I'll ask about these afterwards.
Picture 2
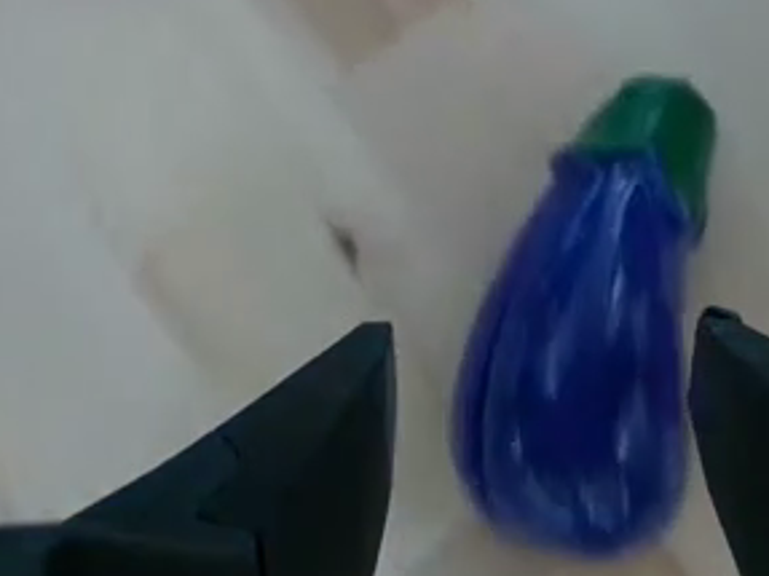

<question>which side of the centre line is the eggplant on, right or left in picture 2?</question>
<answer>right</answer>
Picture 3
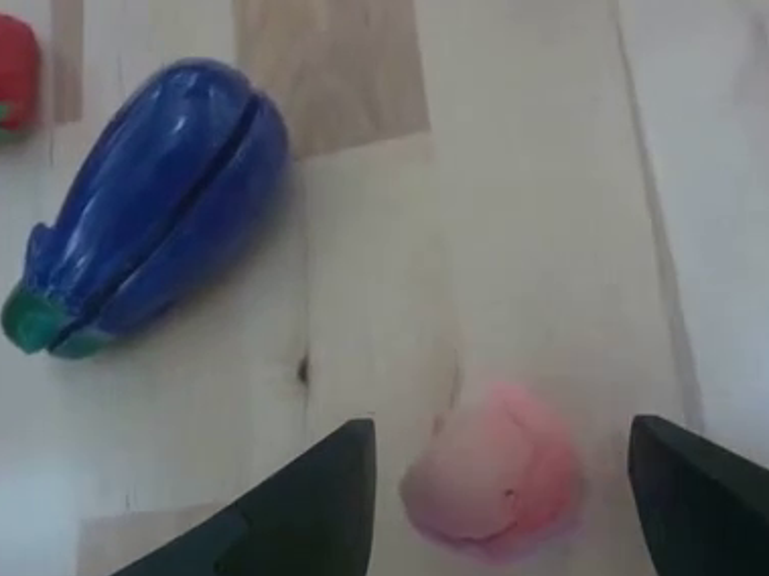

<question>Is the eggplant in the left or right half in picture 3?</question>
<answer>left</answer>
